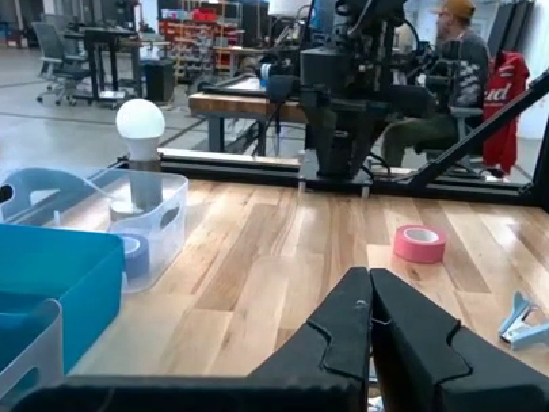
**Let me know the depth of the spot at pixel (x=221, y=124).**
It's about 1.79 m away.

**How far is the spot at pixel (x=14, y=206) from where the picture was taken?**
Estimated at 0.56 m.

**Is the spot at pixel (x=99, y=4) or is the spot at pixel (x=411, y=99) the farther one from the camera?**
The spot at pixel (x=99, y=4) is the more distant one.

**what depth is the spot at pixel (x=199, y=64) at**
I'd estimate 4.56 m.

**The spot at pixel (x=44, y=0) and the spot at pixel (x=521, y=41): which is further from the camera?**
That would be the spot at pixel (x=44, y=0).

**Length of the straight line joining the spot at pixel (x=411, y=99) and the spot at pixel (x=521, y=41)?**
About 4.58 m apart.

